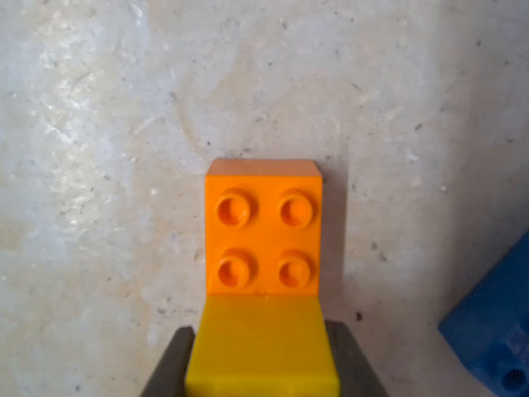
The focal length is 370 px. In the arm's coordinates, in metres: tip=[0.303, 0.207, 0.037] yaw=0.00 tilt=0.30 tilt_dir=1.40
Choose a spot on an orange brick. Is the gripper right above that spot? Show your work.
Orange brick: at (262, 195)
Going straight down, the gripper lands at: (258, 356)
Gap right in the picture ≈ 0.002 m
Gap up in the picture ≈ 0.037 m
Picture right, in the arm's axes = (cos(yaw), sin(yaw)) = (cos(0.00), sin(0.00)) = (1.000, 0.000)
Picture up, in the arm's axes = (-sin(yaw), cos(yaw)) = (0.000, 1.000)
Move = gap right · picture right + gap up · picture up = 0.002 · (1.000, 0.000) + 0.037 · (0.000, 1.000) = (0.002, 0.037) m
New position = tip + move = (0.303, 0.207) + (0.002, 0.037) = (0.305, 0.244) m
Length of the move = √(0.002² + 0.037²) = 0.037 m
Lined up (within 0.02 m)? 0.037 ≥ 0.02, so no
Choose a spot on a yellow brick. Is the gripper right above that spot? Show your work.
Yellow brick: at (262, 385)
Going straight down, the gripper lands at: (258, 356)
Gap right in the picture ≈ 0.000 m
Gap up in the picture ≈ 0.009 m (as if seen from straight overhead; perspective puts the point's pixel below the landing spot)
Picture right, in the arm's axes = (cos(yaw), sin(yaw)) = (cos(0.00), sin(0.00)) = (1.000, 0.000)
Picture up, in the arm's axes = (-sin(yaw), cos(yaw)) = (0.000, 1.000)
Move = gap right · picture right + gap up · picture up = 0.000 · (1.000, 0.000) + 0.009 · (0.000, 1.000) = (0.000, 0.009) m
New position = tip + move = (0.303, 0.207) + (0.000, 0.009) = (0.303, 0.216) m
Length of the move = √(0.000² + 0.009²) = 0.009 m
Lined up (within 0.02 m)? 0.009 < 0.02, so yes
